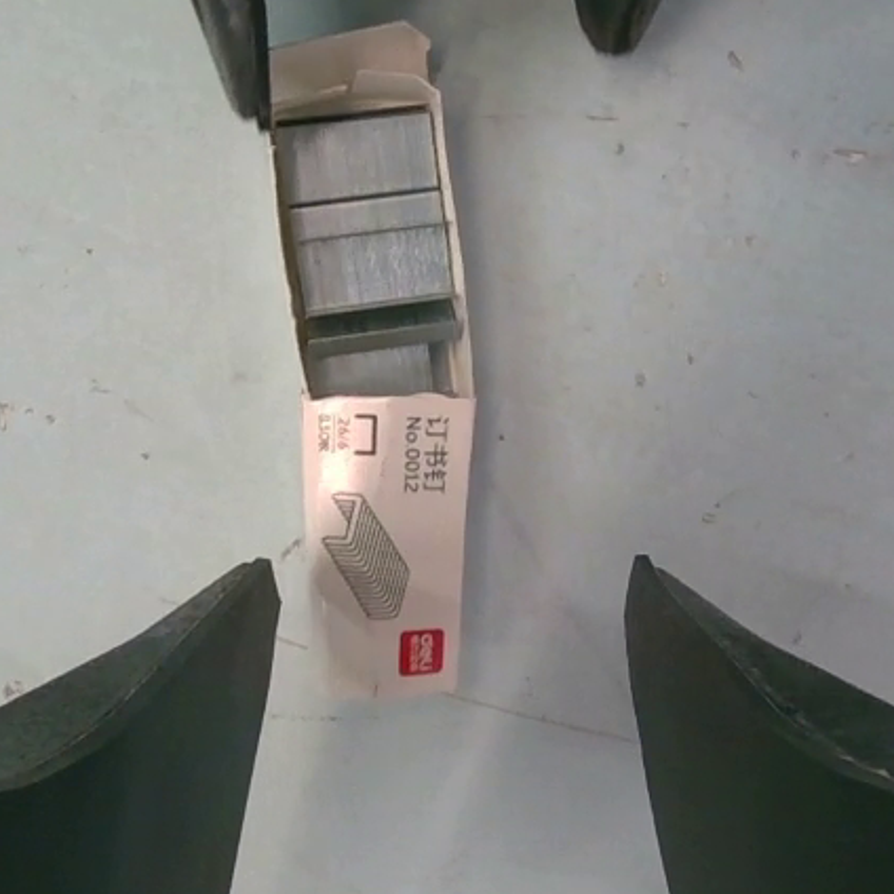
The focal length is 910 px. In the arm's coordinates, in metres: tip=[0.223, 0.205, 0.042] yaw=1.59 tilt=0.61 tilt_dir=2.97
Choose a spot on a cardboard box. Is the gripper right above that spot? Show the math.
Cardboard box: pixel (391, 441)
Going straight down, the gripper lands at: (438, 560)
Offset right in the picture ≈ -0.008 m
Offset up in the picture ≈ 0.021 m
Picture right, in the arm's axes = (cos(yaw), sin(yaw)) = (cos(1.59), sin(1.59)) = (-0.019, 1.000)
Picture up, in the arm's axes = (-sin(yaw), cos(yaw)) = (-1.000, -0.019)
Move = offset right * picture right + offset up * picture up = -0.008 * (-0.019, 1.000) + 0.021 * (-1.000, -0.019) = (-0.021, -0.008) m
Target = tip + move = (0.223, 0.205) + (-0.021, -0.008) = (0.202, 0.197) m
Length of the move = sqrt((-0.021)^2 + (-0.008)^2) = 0.022 m
Lined up (within 0.02 m)? 0.022 >= 0.02, so no
